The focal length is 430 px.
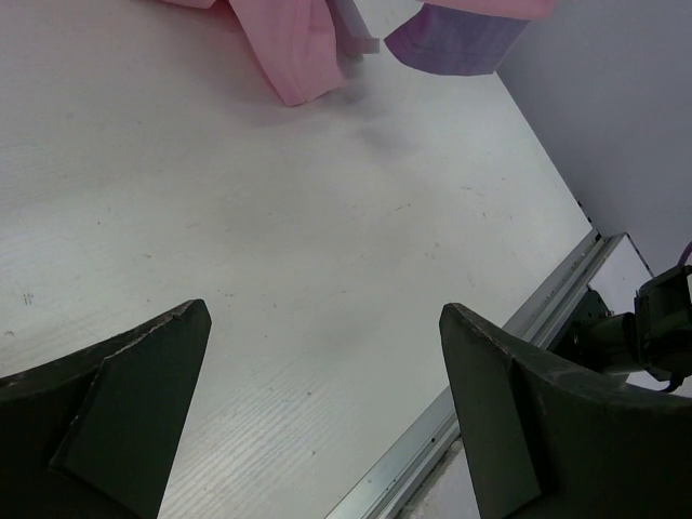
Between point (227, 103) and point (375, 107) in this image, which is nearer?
point (227, 103)

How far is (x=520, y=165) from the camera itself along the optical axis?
1.882 feet

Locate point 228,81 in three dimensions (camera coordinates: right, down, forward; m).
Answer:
(-0.090, -0.151, 0.350)

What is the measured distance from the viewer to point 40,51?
0.273 metres

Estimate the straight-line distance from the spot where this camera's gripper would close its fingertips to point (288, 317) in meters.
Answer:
0.159

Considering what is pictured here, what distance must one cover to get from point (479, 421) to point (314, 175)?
28.6cm

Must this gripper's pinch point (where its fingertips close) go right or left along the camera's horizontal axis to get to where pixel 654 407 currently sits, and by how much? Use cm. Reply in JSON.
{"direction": "right", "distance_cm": 4.4}

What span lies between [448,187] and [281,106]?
0.662 ft

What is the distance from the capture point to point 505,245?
48.6 cm

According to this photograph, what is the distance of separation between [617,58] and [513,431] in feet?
2.268

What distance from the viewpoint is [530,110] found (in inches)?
26.86

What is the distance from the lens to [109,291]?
9.72 inches

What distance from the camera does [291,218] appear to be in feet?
1.101

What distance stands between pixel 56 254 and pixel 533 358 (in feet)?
0.822

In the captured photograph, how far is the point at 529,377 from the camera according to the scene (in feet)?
0.268

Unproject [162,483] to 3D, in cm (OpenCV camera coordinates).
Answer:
(-4.8, 6.0, 11.5)

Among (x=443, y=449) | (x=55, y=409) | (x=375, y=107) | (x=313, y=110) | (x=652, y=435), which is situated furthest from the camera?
(x=375, y=107)

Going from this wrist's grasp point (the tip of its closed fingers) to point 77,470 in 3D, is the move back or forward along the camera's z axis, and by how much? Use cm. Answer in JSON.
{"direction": "back", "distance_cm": 7.2}

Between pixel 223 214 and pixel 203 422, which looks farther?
pixel 223 214

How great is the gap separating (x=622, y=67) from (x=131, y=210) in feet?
2.173

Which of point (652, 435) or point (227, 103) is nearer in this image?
point (652, 435)

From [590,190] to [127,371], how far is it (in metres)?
0.746

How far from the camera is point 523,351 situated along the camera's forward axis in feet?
0.316

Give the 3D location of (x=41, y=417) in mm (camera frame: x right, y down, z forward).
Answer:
(-49, 25, 69)

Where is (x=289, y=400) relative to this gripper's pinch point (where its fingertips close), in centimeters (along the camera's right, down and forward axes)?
(-2.7, 7.5, 13.3)

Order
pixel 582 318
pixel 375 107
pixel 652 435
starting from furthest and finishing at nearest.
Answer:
1. pixel 582 318
2. pixel 375 107
3. pixel 652 435

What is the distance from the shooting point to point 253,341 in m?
0.284
